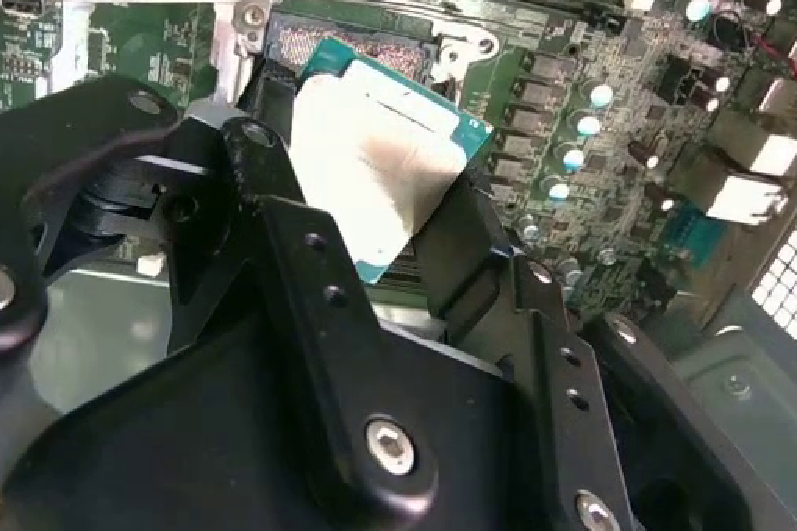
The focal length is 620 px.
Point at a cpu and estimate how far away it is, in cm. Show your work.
Location: (372, 174)
Endpoints: (294, 101), (434, 209)
Size in pixels = sqrt((434 - 294)^2 + (209 - 101)^2) = 177 px
True size: about 4.4 cm
Depth = focal length * true size / size in pixels = 620 * 4.4 / 177 = 15.4 cm
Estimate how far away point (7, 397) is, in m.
0.063
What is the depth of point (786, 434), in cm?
19.2
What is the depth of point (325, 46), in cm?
13.7
